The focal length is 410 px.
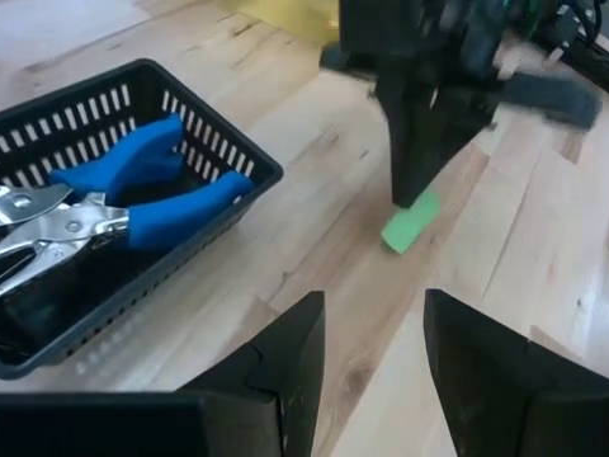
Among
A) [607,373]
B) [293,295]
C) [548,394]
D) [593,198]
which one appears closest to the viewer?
[548,394]

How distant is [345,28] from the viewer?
21.0cm

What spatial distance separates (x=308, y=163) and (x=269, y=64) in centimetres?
11.2

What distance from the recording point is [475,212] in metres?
0.34

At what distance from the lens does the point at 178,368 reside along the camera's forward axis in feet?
0.71

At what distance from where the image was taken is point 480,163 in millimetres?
376

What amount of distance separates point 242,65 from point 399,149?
0.17 meters

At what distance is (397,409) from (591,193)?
32.8 cm

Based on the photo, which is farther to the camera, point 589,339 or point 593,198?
point 593,198

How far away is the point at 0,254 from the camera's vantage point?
0.597ft

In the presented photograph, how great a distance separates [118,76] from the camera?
9.53 inches

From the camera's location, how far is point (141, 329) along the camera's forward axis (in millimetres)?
223

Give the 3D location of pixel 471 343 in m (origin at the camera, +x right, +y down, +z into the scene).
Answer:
(0.031, 0.021, 0.073)

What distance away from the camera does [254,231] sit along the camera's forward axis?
0.27 m

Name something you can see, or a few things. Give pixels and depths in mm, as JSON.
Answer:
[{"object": "blue-handled tools", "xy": [182, 218], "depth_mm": 217}]

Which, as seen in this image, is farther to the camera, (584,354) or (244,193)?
(584,354)

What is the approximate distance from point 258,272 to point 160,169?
0.08 meters

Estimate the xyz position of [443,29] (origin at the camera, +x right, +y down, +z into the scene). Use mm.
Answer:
(69, -99, 200)
